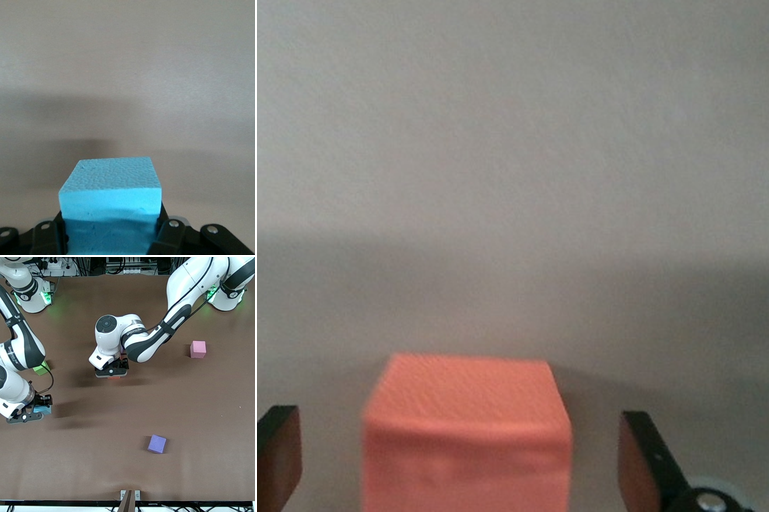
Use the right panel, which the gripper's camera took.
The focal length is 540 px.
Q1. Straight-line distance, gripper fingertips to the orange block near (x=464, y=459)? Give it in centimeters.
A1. 1.4cm

